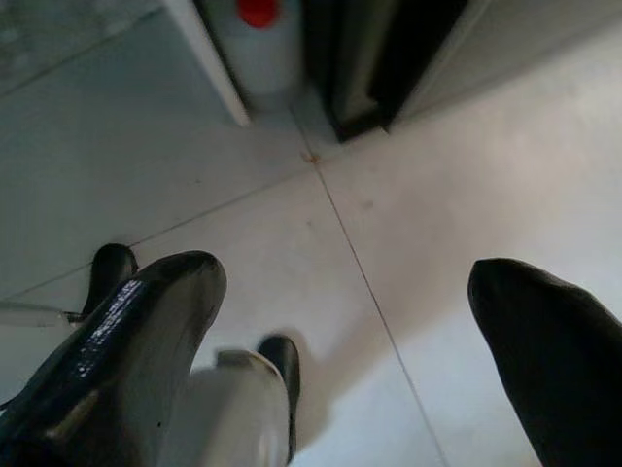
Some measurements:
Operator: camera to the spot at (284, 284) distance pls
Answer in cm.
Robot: 62.1
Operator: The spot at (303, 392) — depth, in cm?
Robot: 60.1
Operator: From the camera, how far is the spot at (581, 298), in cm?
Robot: 7.2
